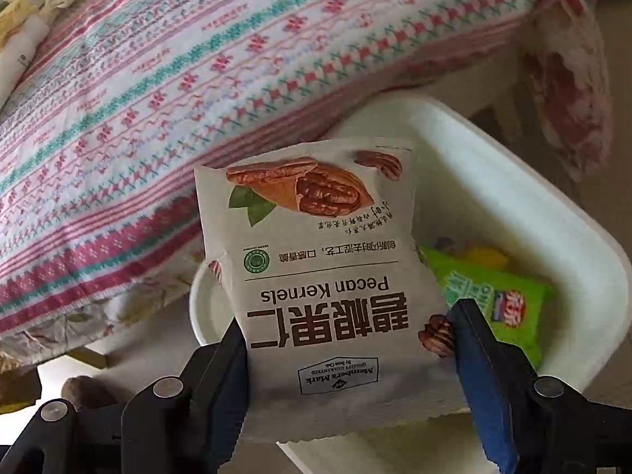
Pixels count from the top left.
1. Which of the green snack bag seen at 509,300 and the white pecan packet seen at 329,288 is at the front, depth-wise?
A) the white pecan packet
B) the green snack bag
A) the white pecan packet
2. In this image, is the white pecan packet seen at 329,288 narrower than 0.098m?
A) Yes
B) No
A) Yes
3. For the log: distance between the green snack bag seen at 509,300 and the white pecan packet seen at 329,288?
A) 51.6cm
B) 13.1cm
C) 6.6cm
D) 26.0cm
D) 26.0cm
